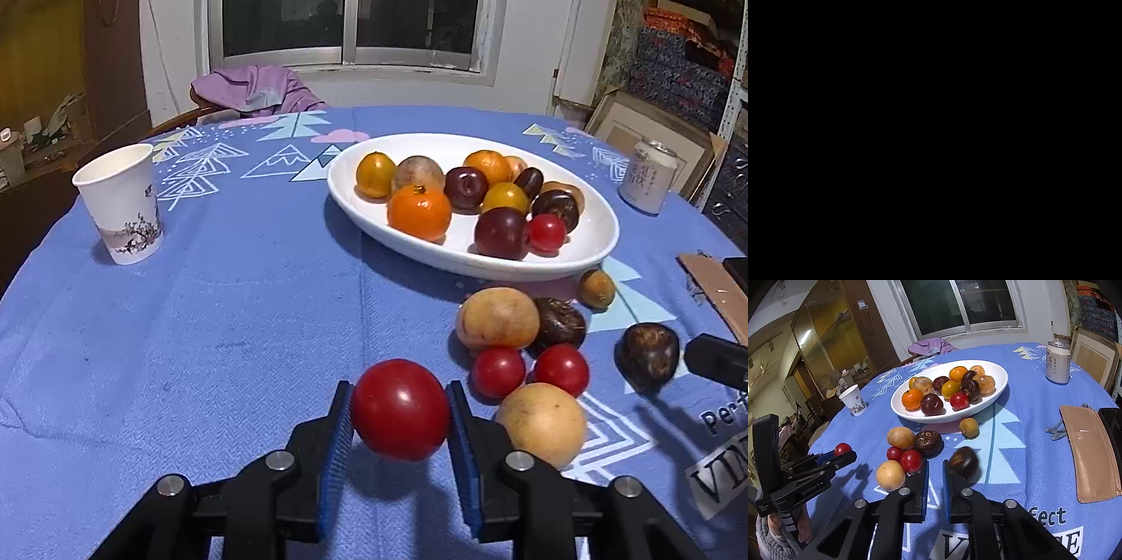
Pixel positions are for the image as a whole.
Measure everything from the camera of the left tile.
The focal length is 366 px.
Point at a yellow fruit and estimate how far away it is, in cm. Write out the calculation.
Location: (497, 319)
Edges: (455, 322), (540, 316)
Span in the image = √((540 - 455)² + (322 - 316)²) = 85 px
Physical span ≈ 4.3 cm
Distance = focal length × physical span / span in the image = 366 × 4.3 / 85 = 18.5 cm
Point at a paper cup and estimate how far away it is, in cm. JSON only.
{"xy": [119, 203], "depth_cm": 20.6}
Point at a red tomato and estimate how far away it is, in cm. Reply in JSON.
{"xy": [401, 413], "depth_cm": 10.2}
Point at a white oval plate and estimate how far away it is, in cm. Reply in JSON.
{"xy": [463, 264], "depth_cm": 21.4}
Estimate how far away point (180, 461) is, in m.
0.138
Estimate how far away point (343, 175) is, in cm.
29.9
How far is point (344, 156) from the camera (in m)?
0.314
